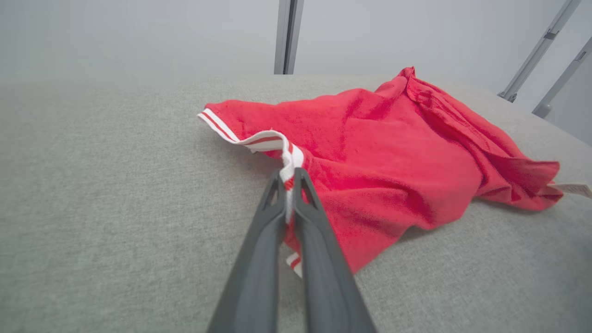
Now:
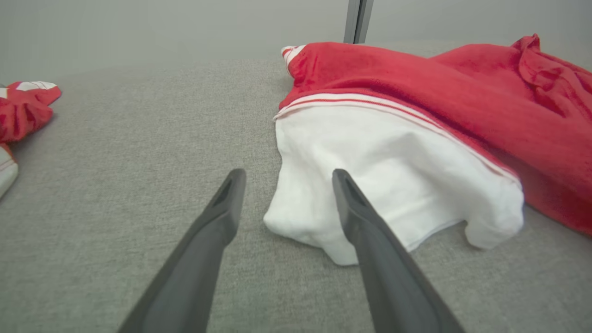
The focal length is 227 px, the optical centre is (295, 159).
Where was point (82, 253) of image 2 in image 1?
out of view
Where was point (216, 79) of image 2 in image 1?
[125, 99]
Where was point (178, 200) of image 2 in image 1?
[56, 210]
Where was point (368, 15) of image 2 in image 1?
[296, 48]
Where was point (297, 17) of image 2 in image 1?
[230, 44]
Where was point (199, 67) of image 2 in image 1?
[112, 87]
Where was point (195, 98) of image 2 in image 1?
[98, 117]
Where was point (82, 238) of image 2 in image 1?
out of view
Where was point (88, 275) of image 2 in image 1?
out of view
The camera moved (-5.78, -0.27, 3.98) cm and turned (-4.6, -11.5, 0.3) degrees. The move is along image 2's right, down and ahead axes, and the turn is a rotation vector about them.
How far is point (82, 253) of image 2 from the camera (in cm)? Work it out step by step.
In image 1: out of view, so can't triangulate
Estimated depth: about 11.6 cm
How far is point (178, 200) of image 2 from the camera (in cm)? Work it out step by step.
In image 1: (56, 210)
Lens distortion: too large to triangulate
Estimated depth: about 13.7 cm
